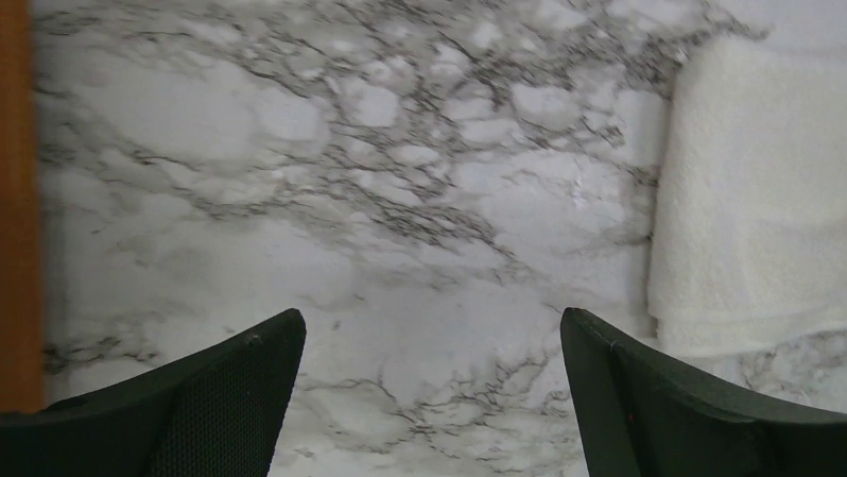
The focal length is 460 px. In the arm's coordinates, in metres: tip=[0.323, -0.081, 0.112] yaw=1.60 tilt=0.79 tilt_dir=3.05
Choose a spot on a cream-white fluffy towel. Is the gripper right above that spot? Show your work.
Cream-white fluffy towel: at (776, 254)
Spot straight below the gripper: (415, 277)
Gap right in the picture ≈ 0.198 m
Gap up in the picture ≈ 0.012 m
Picture right, in the arm's axes = (cos(yaw), sin(yaw)) = (cos(1.60), sin(1.60)) = (-0.029, 1.000)
Picture up, in the arm's axes = (-sin(yaw), cos(yaw)) = (-1.000, -0.029)
Move = gap right × picture right + gap up × picture up = 0.198 × (-0.029, 1.000) + 0.012 × (-1.000, -0.029) = (-0.018, 0.198) m
New position = tip + move = (0.323, -0.081) + (-0.018, 0.198) = (0.305, 0.117) m
Distance to move = √((-0.018)² + 0.198²) = 0.199 m
Lined up (within 0.02 m)? 0.199 ≥ 0.02, so no
